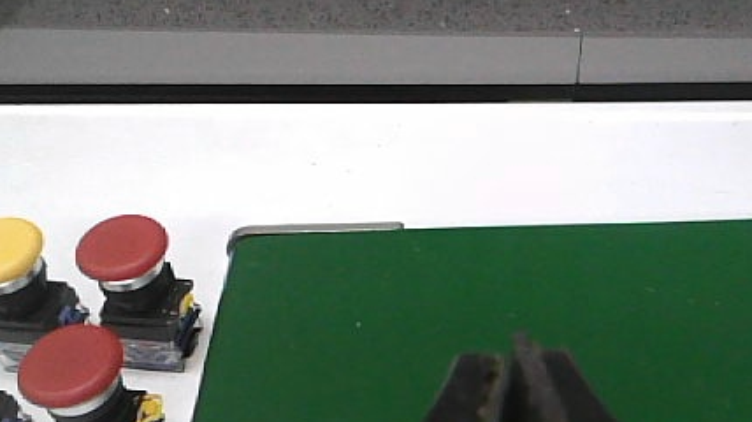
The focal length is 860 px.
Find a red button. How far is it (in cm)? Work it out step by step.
Location: (123, 248)
Edge pixels: (78, 247), (167, 247)
Apparent span = 167 − 78 = 89 px
Physical span ≈ 3.7 cm
Distance = focal length × physical span ÷ apparent span = 860 × 3.7 ÷ 89 = 35.8 cm
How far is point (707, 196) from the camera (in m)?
0.52
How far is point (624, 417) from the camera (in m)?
0.35
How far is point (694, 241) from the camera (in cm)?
39.6
